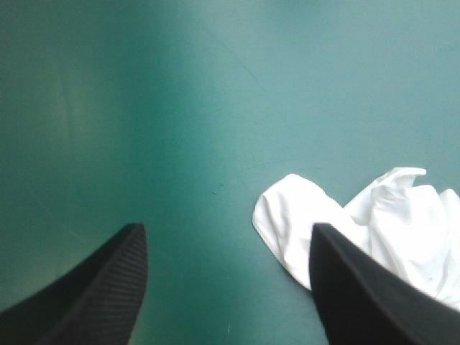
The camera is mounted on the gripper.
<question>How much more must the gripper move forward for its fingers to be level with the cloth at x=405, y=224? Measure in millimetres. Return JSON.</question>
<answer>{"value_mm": 220}</answer>
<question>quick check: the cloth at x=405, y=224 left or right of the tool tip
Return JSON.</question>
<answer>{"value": "right"}</answer>
